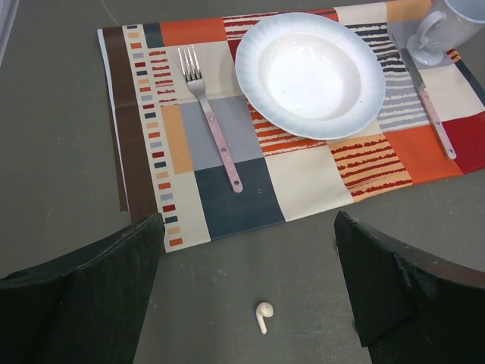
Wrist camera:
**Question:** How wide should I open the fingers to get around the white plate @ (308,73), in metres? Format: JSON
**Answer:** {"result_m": 0.206}

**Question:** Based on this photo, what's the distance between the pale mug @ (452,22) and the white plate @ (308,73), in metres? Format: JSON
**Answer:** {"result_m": 0.207}

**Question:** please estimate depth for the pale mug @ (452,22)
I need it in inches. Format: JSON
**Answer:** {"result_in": 16.1}

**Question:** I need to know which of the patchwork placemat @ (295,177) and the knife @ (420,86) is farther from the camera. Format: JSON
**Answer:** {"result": "knife"}

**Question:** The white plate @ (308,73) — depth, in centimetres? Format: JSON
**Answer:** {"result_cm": 42.9}

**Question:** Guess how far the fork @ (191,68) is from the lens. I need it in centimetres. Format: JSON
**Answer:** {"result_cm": 41.4}

